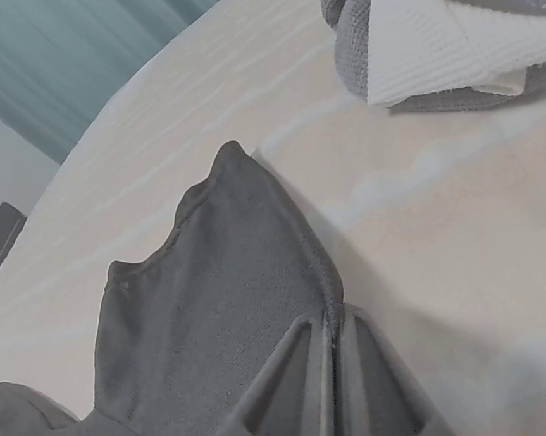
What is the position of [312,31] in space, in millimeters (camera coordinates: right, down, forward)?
(31, -159, 250)

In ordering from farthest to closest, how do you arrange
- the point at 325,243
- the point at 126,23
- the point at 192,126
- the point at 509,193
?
the point at 126,23 > the point at 192,126 > the point at 325,243 > the point at 509,193

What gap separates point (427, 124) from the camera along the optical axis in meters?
0.12

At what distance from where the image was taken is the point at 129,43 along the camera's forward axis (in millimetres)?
1370

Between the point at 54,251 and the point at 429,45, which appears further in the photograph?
the point at 54,251

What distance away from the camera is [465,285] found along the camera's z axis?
0.09m

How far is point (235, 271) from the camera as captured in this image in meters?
0.15

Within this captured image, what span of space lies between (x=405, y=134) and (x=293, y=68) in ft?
0.46

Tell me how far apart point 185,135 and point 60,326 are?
22.6 cm

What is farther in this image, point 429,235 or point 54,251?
point 54,251

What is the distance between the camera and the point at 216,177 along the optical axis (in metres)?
0.19

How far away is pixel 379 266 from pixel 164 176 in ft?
0.77

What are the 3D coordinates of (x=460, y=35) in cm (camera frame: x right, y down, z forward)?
(6.0, -5.7, 8.3)

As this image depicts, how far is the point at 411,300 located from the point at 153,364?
12.9 centimetres

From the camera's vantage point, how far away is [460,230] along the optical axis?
94 mm

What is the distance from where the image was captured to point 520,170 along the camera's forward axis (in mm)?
87

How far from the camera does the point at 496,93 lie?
0.308 ft

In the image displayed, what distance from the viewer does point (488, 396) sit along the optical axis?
0.07 metres

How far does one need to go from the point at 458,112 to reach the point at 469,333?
0.08 meters

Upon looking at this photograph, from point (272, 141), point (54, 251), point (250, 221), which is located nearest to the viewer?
point (250, 221)

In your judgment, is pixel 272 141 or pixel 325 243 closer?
pixel 325 243

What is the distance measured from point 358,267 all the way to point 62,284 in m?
0.37

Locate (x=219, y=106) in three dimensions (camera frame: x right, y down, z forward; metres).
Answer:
(-0.053, -0.104, 0.300)
